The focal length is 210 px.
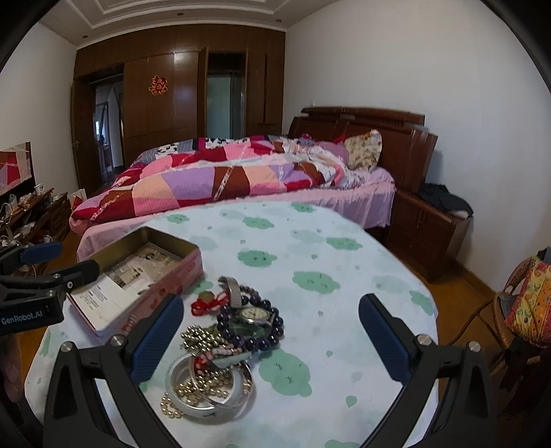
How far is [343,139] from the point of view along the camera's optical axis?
1.694m

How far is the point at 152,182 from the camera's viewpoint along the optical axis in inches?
33.81

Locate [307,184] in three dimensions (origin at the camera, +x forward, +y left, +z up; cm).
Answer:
(115.0, -21.8, 28.4)

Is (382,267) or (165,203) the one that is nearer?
(382,267)

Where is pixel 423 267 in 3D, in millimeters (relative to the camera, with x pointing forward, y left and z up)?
(1140, -1045, -218)

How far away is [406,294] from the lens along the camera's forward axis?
260mm

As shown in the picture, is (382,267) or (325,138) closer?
(382,267)

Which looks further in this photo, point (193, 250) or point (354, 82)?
point (354, 82)

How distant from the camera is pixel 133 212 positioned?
2.576 ft

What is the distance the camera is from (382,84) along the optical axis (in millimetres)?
1394

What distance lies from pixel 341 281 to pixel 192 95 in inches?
134.42

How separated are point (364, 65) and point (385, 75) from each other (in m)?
0.308

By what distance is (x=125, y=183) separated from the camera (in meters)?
1.017

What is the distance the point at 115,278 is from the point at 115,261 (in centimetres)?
4.0

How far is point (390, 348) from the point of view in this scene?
67mm

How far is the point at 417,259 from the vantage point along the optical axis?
1179 mm

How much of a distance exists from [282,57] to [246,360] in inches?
159.60

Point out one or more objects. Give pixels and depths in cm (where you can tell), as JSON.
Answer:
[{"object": "wristwatch", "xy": [255, 314], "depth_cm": 23.1}, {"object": "bed", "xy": [241, 176], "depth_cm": 101.5}, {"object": "round table", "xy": [310, 241], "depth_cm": 39.4}, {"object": "dark purple bead bracelet", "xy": [268, 339]}, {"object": "wicker chair", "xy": [500, 323]}, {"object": "wooden nightstand", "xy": [430, 227], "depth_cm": 104.8}]
